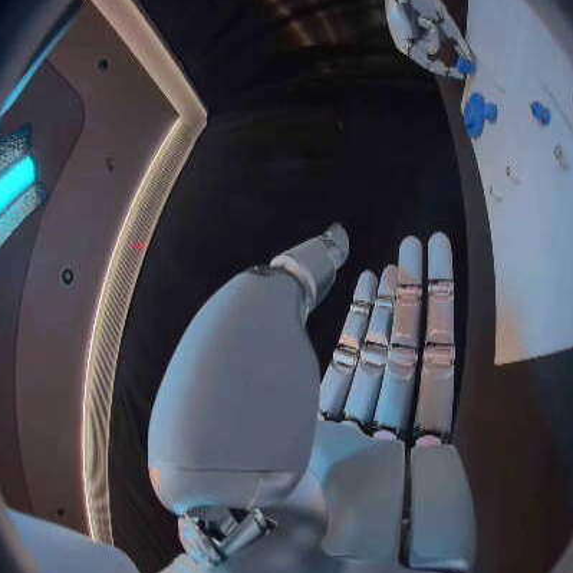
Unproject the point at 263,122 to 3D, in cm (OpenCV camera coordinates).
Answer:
(-15.1, -79.7, 103.5)

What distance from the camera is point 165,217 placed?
3.671ft

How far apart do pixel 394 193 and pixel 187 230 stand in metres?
0.956

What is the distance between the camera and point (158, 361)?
74.3cm

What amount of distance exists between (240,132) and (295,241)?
866mm

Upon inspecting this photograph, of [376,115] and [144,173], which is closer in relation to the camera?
[376,115]

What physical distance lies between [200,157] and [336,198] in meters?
1.093

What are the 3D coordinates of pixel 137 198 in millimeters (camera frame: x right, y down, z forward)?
(-984, -475, 1031)

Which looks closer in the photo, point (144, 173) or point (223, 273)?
point (223, 273)

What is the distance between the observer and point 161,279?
908 mm

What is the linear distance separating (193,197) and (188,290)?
1.690 ft

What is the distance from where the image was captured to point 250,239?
29.11 inches

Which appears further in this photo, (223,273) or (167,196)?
(167,196)

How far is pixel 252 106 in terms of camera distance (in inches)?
47.50

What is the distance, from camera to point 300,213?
0.686 metres

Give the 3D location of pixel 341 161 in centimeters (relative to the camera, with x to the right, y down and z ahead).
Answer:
(20.7, -39.9, 69.5)

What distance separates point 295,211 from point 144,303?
35.27 inches

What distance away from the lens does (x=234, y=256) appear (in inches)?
29.30

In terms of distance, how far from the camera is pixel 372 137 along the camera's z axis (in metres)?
0.674

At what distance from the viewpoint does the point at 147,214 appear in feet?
3.583

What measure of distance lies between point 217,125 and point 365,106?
44.80 inches
